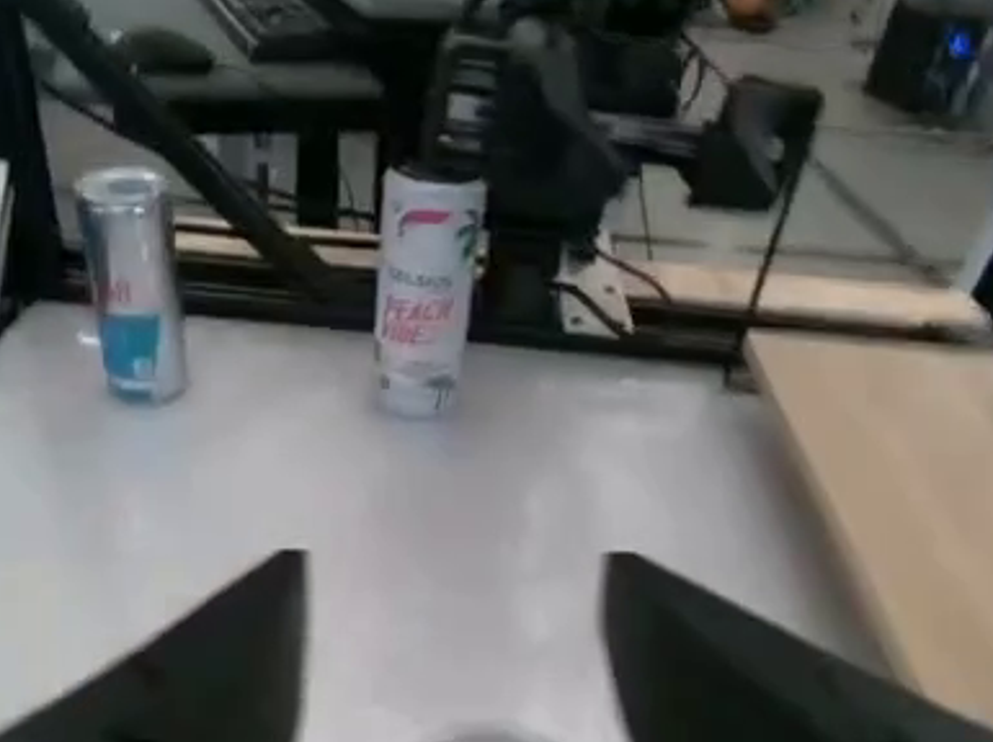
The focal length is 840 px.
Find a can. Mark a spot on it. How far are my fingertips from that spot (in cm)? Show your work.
Where the fingertips would meet: pixel (457, 588), depth ~ 10.9 cm
Can: pixel (122, 197), depth ~ 49.2 cm
Ahead = object depth - fingertip depth = 49.2 - 10.9 = 38.3 cm
Right of the fingertips ~ -16.0 cm
Down from the fingertips ~ -16.5 cm
Total distance = sqrt(ahead**2 + right**2 + down**2) = sqrt(38.3**2 + (-16.0)**2 + (-16.5)**2) = 44.7 cm
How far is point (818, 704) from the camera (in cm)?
6.6
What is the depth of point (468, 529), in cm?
48.3
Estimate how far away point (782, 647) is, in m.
0.077
